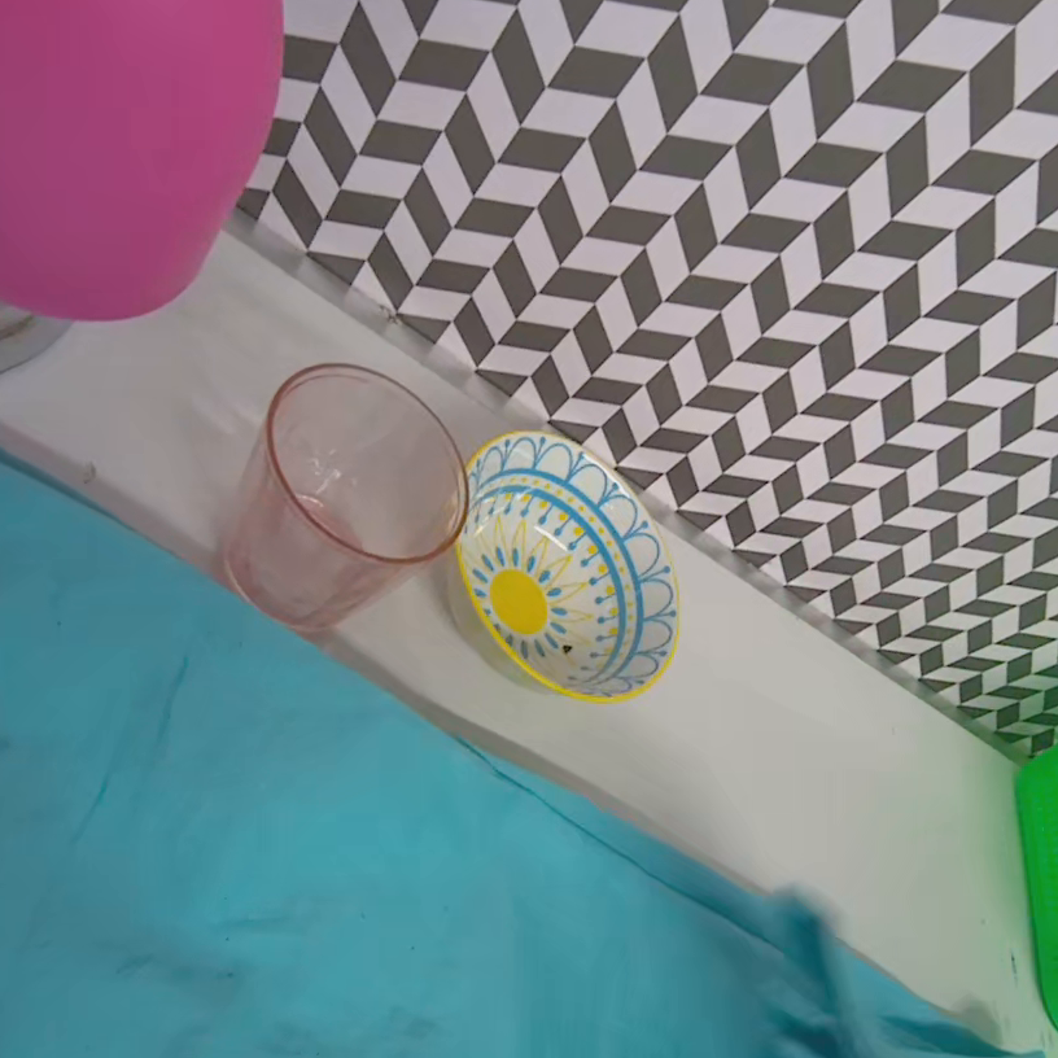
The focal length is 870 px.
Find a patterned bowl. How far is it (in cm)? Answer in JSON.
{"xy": [567, 577], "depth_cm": 45.8}
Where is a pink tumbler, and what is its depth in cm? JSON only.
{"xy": [49, 70], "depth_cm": 17.6}
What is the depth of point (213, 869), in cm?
31.0
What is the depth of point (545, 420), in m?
0.507
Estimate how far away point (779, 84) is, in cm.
35.6
